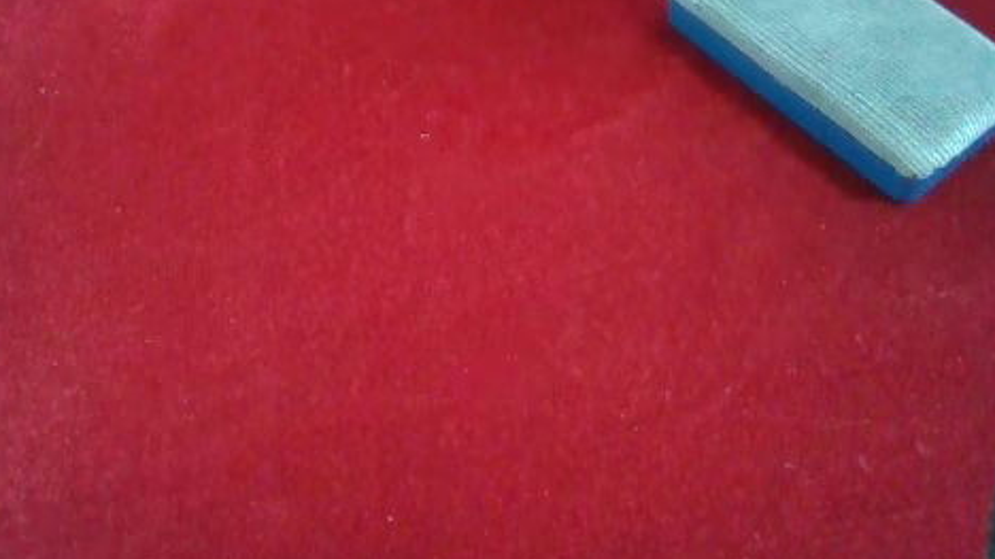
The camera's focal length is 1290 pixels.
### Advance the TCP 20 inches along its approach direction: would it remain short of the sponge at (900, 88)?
No.

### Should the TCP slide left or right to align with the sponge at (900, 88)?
Right.

